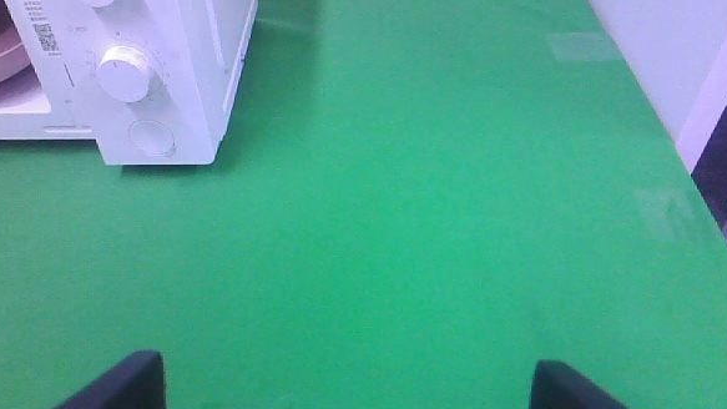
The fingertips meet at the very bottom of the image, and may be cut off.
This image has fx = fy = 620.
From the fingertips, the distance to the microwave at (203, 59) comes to 16.4 in.
